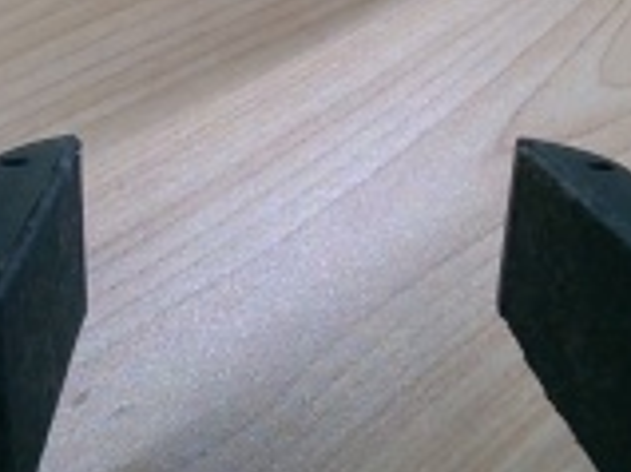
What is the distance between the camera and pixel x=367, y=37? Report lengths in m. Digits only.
0.178
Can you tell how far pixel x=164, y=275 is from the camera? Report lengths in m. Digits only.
0.139
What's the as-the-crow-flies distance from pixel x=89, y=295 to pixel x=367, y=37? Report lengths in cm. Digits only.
8.1
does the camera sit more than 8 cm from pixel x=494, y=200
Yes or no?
yes
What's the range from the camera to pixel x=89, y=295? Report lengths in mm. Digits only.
135
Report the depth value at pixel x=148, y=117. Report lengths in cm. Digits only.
15.8
